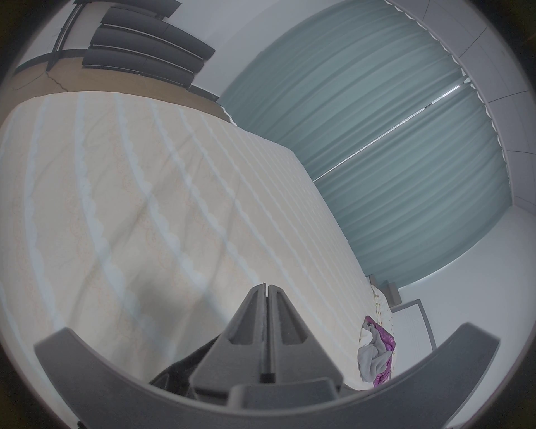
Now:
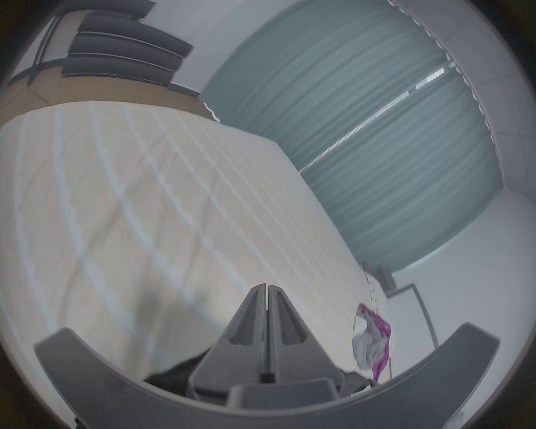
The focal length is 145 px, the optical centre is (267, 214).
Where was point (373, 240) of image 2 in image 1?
[381, 255]
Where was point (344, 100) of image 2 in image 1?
[360, 113]
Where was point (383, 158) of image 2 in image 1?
[396, 172]
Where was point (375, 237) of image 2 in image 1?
[384, 251]
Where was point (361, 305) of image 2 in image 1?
[367, 317]
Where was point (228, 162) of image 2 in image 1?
[250, 168]
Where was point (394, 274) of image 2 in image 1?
[400, 289]
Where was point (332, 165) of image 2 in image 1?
[346, 177]
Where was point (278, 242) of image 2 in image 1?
[295, 251]
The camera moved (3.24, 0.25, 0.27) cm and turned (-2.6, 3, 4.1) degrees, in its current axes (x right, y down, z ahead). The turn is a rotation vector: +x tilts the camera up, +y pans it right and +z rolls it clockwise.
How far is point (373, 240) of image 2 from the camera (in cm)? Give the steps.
Match in image 1: (381, 255)
Lens distortion: too large to triangulate
Depth ≈ 137.2 cm
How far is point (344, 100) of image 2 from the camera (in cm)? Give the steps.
Match in image 1: (360, 113)
Lens distortion: too large to triangulate
Depth ≈ 101.1 cm
